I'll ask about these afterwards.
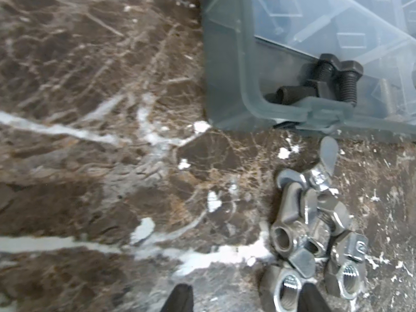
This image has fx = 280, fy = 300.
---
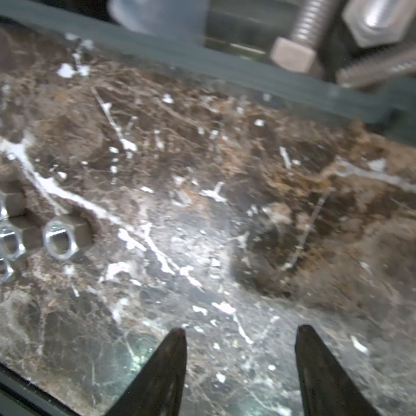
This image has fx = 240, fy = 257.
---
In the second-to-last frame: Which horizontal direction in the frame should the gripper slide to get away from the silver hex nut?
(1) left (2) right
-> 1
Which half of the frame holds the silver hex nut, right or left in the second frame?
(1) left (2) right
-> 1
